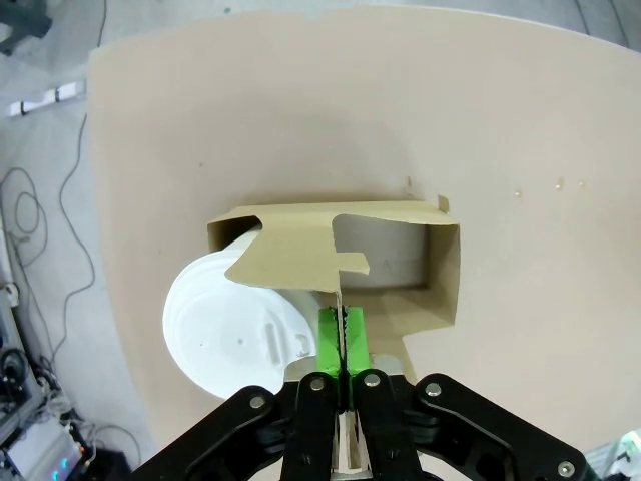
in the picture how much farther away point <118, 466> is than the white power strip at <45, 97>
1. 229 mm 2. 331 mm 3. 158 mm
Answer:
1
in the picture how much farther away point <106, 338> is than point <584, 37>
1. 765 mm 2. 1100 mm 3. 532 mm
Answer:
2
Tell me if point <149, 400> is farther away than point <489, 181>.
1. Yes 2. No
Answer:
1
